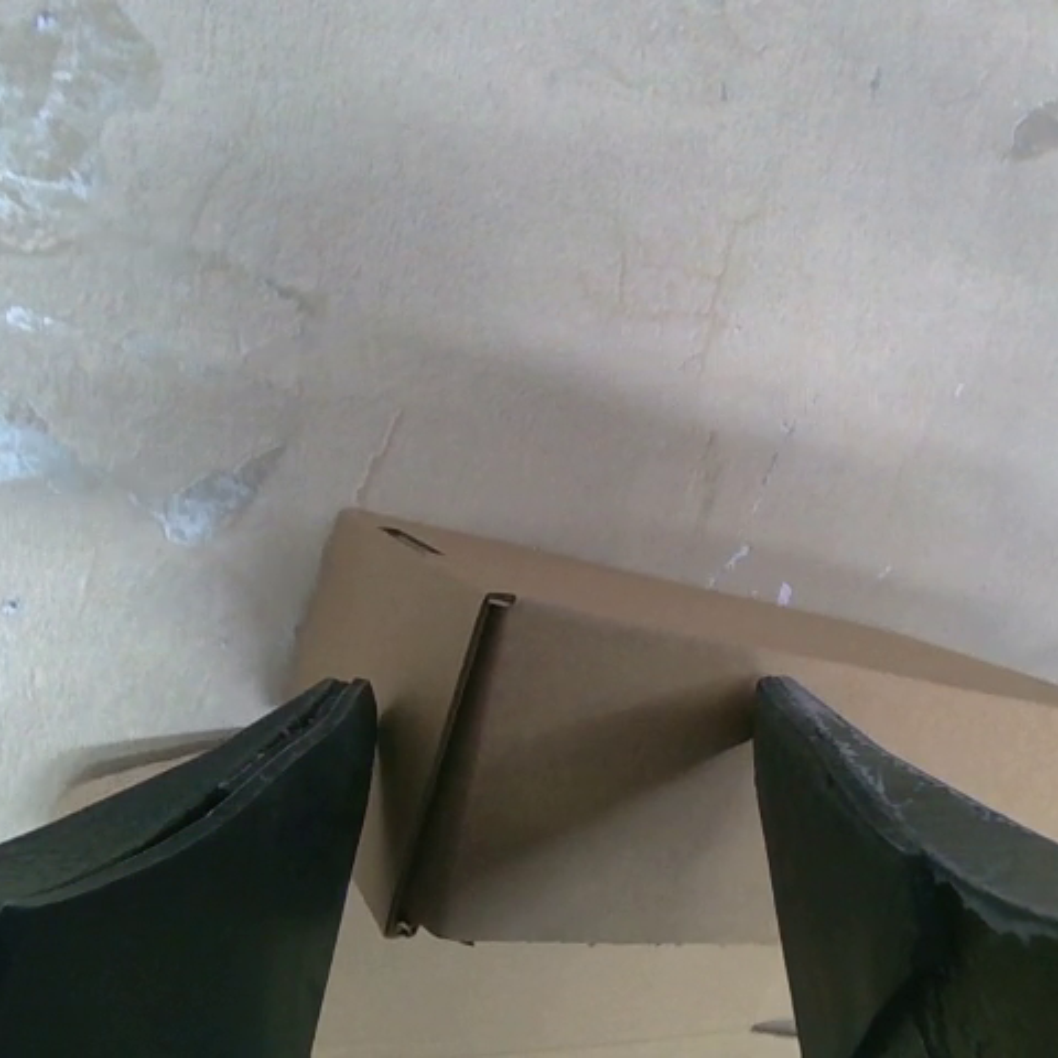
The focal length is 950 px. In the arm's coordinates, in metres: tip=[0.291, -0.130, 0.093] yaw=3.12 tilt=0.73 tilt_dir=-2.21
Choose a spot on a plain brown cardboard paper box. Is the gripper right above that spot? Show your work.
Plain brown cardboard paper box: pixel (565, 671)
Where the gripper would land: (559, 698)
Offset right in the picture ≈ -0.003 m
Offset up in the picture ≈ 0.008 m
Picture right, in the arm's axes = (cos(yaw), sin(yaw)) = (cos(3.12), sin(3.12)) = (-1.000, 0.022)
Picture up, in the arm's axes = (-sin(yaw), cos(yaw)) = (-0.022, -1.000)
Move = offset right × picture right + offset up × picture up = -0.003 × (-1.000, 0.022) + 0.008 × (-0.022, -1.000) = (0.003, -0.008) m
Goal = tip + move = (0.291, -0.130) + (0.003, -0.008) = (0.294, -0.138) m
Length of the move = √(0.003² + (-0.008)²) = 0.009 m
Lined up (within 0.02 m)? 0.009 < 0.02, so yes
